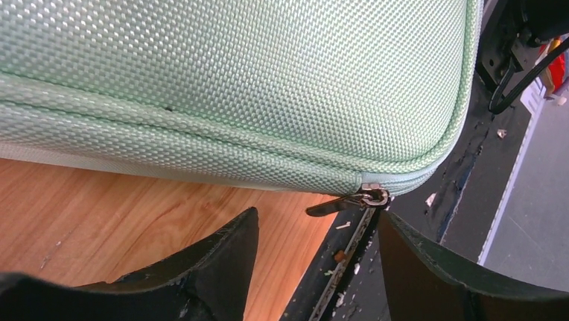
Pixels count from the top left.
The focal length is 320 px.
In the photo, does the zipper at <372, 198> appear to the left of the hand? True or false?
false
